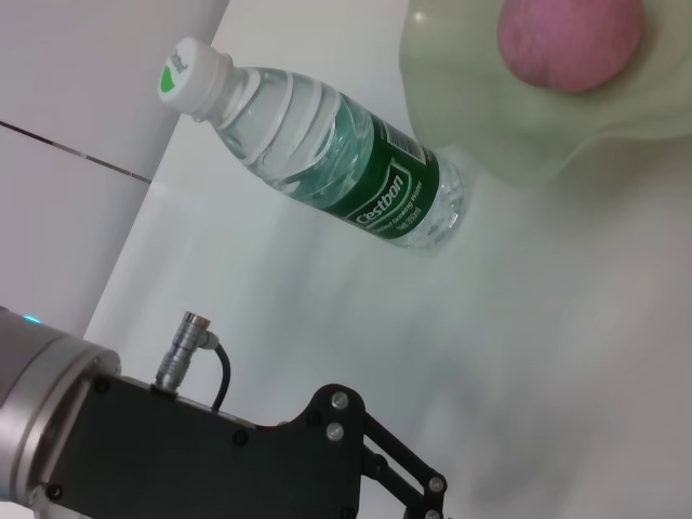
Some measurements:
The plate at pixel (476,130) appears at a camera distance of 33.6 centimeters.
Comparing the spot at pixel (240,96) with the spot at pixel (480,32), the nearer to the camera is the spot at pixel (240,96).
The spot at pixel (247,75) appears at a camera distance of 30.4 centimeters.
Of the spot at pixel (397,215) and the spot at pixel (87,231), the one nearer the lens is the spot at pixel (397,215).
The distance from the camera to the spot at pixel (387,81) is 47.5 centimeters.
